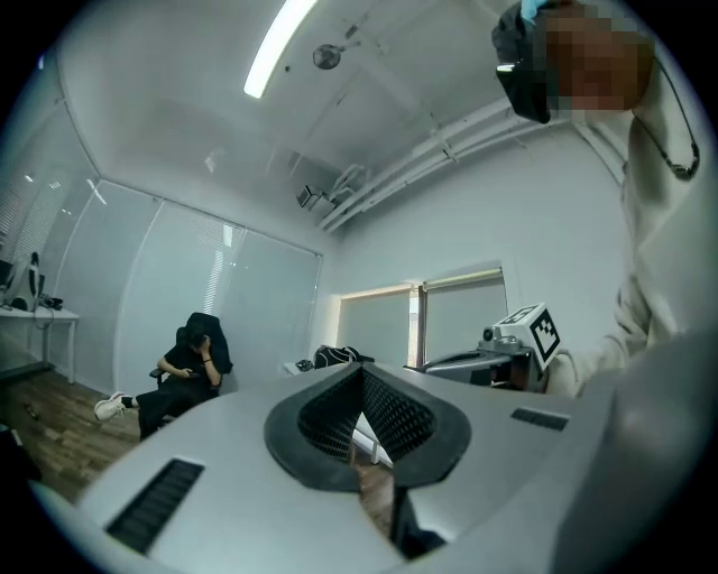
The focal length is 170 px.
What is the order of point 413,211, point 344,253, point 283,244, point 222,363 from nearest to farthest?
point 222,363, point 413,211, point 283,244, point 344,253

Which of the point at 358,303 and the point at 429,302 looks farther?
the point at 358,303

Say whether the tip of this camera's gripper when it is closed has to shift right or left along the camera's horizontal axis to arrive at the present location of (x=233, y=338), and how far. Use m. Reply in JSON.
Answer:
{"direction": "left", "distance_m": 1.431}

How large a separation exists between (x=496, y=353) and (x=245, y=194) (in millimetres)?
2756

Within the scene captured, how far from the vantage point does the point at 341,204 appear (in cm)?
207.6

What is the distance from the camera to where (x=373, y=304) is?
205.4 cm

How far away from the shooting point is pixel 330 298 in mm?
2545

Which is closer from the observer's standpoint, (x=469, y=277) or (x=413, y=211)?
(x=469, y=277)

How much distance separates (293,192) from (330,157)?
0.783 metres

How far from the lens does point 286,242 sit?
2.222m

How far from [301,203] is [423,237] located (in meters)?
1.918

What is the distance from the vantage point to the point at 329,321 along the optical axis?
247.5 cm

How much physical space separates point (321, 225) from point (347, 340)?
1756 mm

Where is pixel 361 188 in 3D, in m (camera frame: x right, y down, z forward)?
(0.036, -1.101, 1.778)

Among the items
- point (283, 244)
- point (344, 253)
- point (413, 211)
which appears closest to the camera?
point (413, 211)

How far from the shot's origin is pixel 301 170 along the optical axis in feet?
7.948

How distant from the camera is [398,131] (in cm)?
166.7

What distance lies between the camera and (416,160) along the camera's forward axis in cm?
148.6

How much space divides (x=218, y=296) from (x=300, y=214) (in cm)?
161.4

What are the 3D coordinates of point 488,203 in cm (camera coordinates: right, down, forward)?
(107.0, -67.4, 111.2)

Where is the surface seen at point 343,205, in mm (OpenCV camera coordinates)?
(-191, -1026, 2059)

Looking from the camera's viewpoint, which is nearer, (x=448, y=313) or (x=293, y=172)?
(x=448, y=313)

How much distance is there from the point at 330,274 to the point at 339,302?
0.462m

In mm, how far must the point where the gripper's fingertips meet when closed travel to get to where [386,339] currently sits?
1755

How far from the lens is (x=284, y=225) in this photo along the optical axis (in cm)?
222.9

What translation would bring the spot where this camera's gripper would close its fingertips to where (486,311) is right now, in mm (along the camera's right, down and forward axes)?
(987, 151, 1019)

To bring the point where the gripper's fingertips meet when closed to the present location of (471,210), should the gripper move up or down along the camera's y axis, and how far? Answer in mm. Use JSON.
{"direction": "up", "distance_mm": 696}
